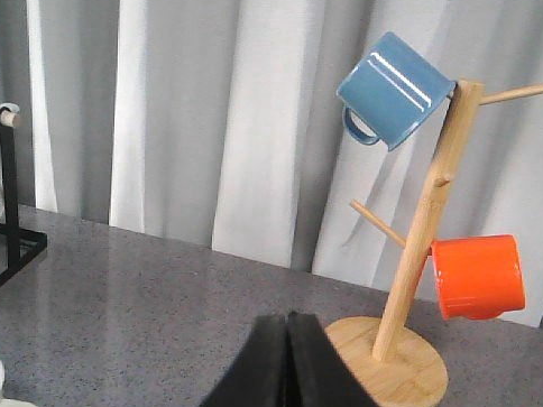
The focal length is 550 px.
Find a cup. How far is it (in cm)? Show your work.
Location: (479, 278)
Endpoints: (437, 283), (519, 271)
Span in the image = √((519 − 437)² + (283 − 271)²) = 83 px
Physical span ≈ 6.7 cm
Depth = focal length × physical span ÷ span in the image = 550 × 6.7 ÷ 83 = 44.4 cm
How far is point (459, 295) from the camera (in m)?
0.471
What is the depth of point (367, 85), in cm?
42.3
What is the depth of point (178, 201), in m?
0.724
